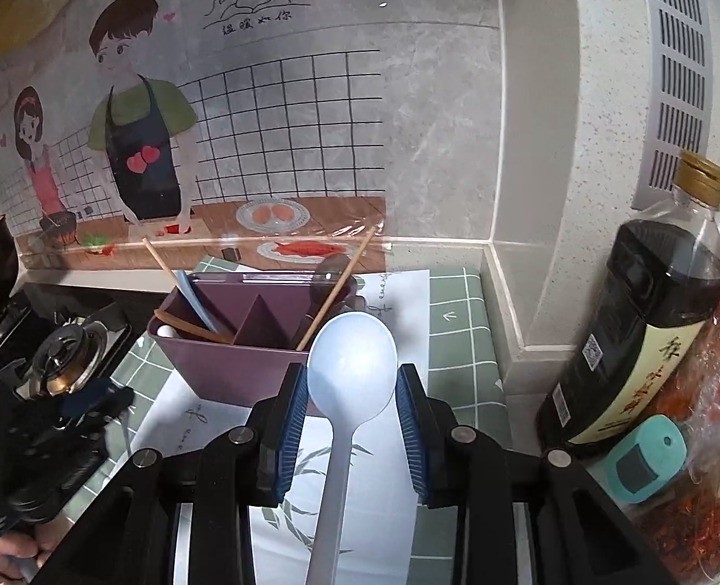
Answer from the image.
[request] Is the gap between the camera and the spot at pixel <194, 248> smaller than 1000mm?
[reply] Yes.
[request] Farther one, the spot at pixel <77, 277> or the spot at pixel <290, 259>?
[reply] Looks like the spot at pixel <77, 277>.
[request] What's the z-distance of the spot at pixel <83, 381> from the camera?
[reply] Roughly 319mm.
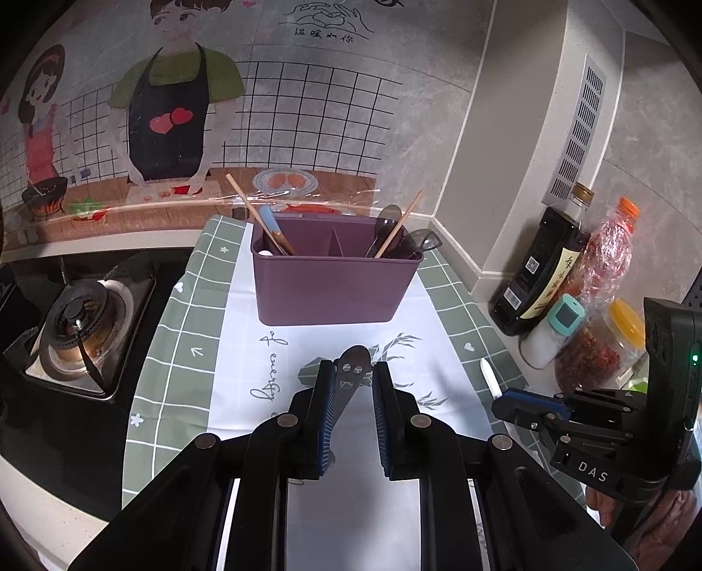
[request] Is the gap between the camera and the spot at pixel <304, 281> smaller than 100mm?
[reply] No.
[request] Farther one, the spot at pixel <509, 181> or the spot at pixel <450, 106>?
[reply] Looks like the spot at pixel <450, 106>.
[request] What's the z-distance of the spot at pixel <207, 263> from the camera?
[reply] Roughly 355mm.
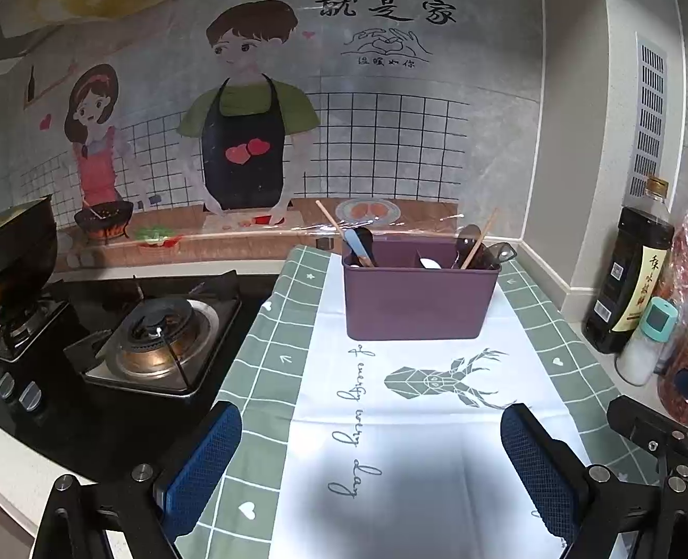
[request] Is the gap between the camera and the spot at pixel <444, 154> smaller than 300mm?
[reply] No.
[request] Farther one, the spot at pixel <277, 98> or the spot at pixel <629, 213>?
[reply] Looks like the spot at pixel <277, 98>.
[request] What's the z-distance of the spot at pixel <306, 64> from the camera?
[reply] Roughly 464mm.
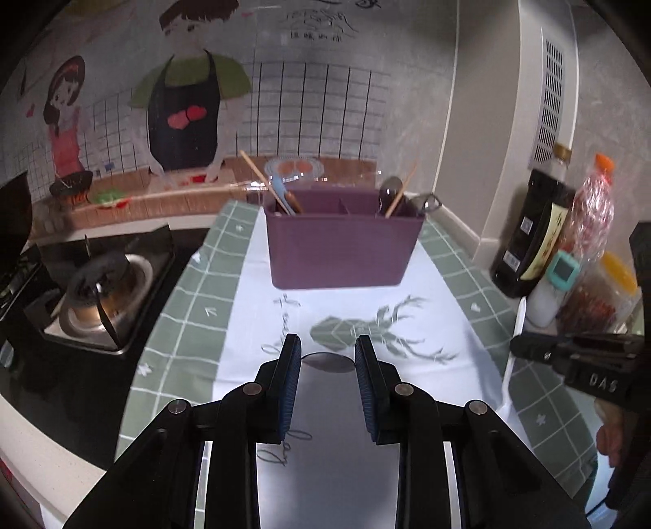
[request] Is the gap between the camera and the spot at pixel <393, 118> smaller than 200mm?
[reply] No.
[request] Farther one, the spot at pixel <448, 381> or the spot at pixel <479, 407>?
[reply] Looks like the spot at pixel <448, 381>.
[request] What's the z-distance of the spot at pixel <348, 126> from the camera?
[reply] Roughly 422mm.
